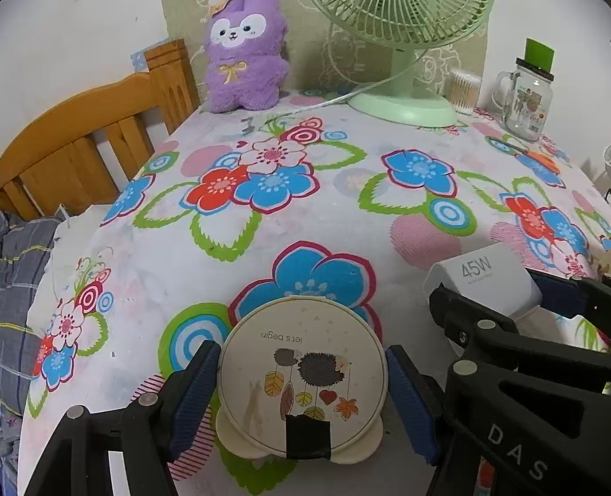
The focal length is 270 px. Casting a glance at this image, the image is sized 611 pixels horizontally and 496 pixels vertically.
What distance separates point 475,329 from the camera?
77mm

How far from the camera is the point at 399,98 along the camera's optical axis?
13.23 inches

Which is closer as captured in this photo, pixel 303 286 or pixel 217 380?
pixel 217 380

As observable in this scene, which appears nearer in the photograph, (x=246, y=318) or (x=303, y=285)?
(x=246, y=318)

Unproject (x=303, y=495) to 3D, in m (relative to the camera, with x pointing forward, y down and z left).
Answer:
(0.083, 0.108, 0.001)

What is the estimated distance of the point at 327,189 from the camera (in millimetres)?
223

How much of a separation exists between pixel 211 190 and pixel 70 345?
17.8 cm

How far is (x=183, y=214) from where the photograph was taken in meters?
0.214

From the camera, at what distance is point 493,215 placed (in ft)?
0.647

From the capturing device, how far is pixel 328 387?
0.328 ft

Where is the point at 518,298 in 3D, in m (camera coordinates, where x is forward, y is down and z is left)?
(0.107, 0.022, -0.110)

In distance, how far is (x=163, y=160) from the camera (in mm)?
293

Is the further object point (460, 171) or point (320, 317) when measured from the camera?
point (460, 171)

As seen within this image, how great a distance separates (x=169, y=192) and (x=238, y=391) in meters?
0.212

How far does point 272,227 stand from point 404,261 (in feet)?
0.309

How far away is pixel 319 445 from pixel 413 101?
0.411 meters

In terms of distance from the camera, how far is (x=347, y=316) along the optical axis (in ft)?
0.394
